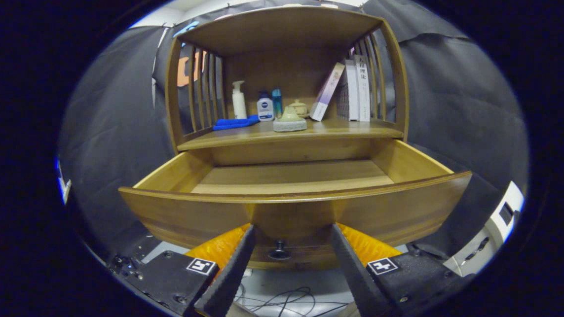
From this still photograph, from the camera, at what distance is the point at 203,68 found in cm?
44.1

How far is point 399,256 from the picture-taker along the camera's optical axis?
0.054 meters

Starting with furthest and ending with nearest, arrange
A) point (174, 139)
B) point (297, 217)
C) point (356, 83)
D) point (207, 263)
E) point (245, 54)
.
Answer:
point (245, 54)
point (356, 83)
point (174, 139)
point (297, 217)
point (207, 263)

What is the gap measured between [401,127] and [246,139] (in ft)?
1.122

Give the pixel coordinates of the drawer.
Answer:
(294, 208)

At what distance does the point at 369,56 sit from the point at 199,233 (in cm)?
62.5

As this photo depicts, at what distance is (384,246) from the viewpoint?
0.078 m

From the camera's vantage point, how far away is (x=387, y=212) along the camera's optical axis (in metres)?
0.119

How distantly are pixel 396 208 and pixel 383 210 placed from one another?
1.7 centimetres

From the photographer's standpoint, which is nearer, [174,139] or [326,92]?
[174,139]

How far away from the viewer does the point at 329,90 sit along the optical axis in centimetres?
43.4

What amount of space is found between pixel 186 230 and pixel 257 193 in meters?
0.193

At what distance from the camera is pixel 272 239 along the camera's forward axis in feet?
0.453

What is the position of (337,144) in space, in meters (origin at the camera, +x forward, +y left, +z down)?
(0.429, -0.157, -0.046)

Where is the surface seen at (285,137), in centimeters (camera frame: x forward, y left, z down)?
(30.6, -0.7, -4.7)

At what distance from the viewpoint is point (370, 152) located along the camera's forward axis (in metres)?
0.424

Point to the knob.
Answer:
[279,250]

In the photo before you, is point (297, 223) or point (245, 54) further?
point (245, 54)

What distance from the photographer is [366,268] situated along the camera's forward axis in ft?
0.186
